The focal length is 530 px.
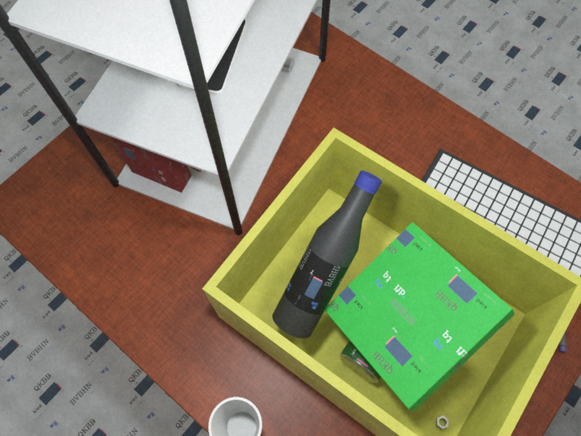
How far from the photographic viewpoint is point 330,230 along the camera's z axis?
65.6cm

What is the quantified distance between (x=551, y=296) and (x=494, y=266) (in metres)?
0.084

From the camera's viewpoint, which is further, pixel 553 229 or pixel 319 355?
pixel 553 229

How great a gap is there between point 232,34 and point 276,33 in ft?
0.872

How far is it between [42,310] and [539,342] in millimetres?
1347

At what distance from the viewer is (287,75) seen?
1.011m

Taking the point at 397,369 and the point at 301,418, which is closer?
the point at 397,369

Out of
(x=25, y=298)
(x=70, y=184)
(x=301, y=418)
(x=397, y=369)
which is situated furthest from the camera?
(x=25, y=298)

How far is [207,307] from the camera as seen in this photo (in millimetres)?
842

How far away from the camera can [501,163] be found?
941mm

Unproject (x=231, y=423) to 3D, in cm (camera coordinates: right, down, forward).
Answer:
(-8.6, 30.0, 77.1)

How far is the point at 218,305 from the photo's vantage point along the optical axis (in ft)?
2.349

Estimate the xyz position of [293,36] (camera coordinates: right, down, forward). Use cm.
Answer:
(0.4, -27.5, 80.2)

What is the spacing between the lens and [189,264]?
2.856 ft

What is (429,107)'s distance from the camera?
0.988 m

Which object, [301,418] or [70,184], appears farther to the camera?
[70,184]

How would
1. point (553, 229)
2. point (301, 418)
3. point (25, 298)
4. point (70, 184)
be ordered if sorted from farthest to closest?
point (25, 298), point (70, 184), point (553, 229), point (301, 418)

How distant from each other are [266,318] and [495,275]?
35.6 cm

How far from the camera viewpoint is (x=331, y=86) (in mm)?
1007

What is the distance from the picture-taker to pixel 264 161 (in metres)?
0.938

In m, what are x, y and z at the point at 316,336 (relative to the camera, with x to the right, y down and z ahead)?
(0.040, 0.185, 0.820)

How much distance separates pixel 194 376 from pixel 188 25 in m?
0.542

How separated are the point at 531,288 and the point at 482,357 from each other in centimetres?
13.3
